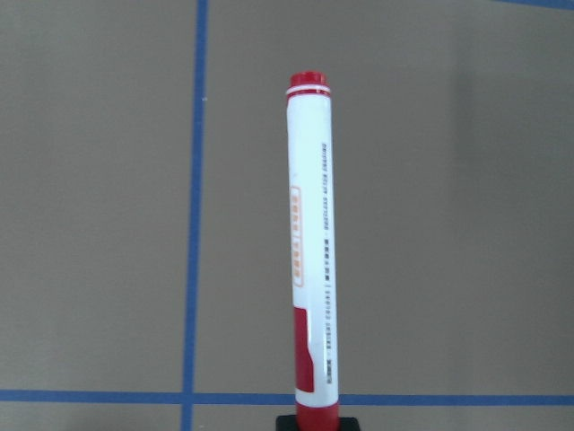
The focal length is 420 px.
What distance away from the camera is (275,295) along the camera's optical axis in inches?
15.45

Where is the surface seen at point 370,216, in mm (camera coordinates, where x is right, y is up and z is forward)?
(81, 0, 403)

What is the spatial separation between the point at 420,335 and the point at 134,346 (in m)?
0.27

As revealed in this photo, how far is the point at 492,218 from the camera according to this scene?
41.6 cm

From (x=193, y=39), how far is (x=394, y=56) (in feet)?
0.63

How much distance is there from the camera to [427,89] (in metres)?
0.41

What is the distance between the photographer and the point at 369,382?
0.40 metres

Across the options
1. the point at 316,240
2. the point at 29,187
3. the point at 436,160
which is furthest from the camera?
the point at 436,160

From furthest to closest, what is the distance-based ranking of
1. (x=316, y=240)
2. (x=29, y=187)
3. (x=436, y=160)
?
(x=436, y=160), (x=29, y=187), (x=316, y=240)

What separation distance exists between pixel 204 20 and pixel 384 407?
405mm

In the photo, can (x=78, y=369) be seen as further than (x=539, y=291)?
No

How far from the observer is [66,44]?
376 millimetres

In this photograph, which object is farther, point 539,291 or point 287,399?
point 539,291

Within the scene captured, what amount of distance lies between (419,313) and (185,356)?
226 mm

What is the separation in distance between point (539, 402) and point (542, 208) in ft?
0.64

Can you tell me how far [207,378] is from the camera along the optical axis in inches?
15.15

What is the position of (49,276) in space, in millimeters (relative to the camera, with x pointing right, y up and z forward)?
(-212, -53, 372)

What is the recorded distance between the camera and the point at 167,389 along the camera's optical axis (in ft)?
1.25

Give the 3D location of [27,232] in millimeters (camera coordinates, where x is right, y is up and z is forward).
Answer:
(-232, -13, 371)

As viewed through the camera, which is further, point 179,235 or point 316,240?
point 179,235

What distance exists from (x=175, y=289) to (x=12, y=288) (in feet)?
0.47

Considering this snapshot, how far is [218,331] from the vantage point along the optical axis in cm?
38.7

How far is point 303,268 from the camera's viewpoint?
137 mm
